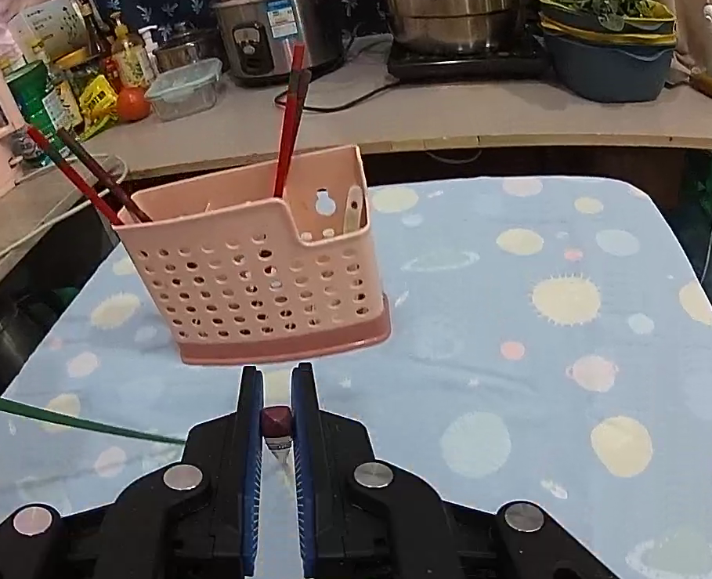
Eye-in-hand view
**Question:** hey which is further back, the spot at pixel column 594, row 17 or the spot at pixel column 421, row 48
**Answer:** The spot at pixel column 421, row 48.

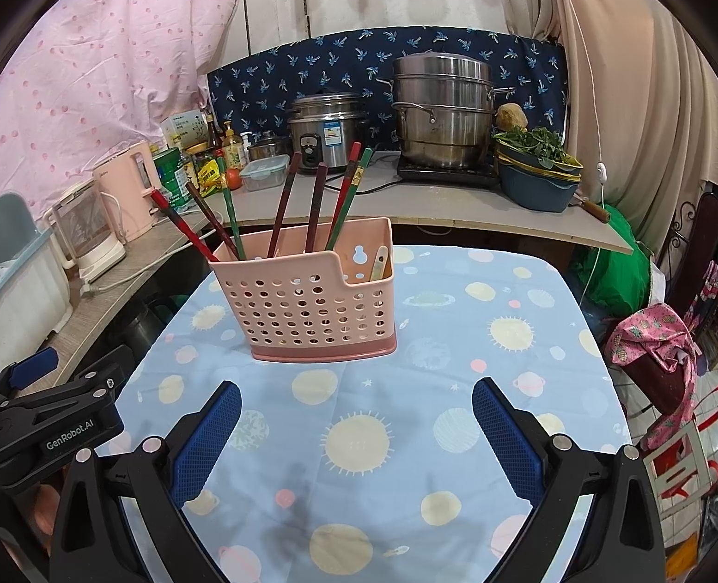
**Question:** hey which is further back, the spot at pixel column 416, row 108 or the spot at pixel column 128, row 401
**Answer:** The spot at pixel column 416, row 108.

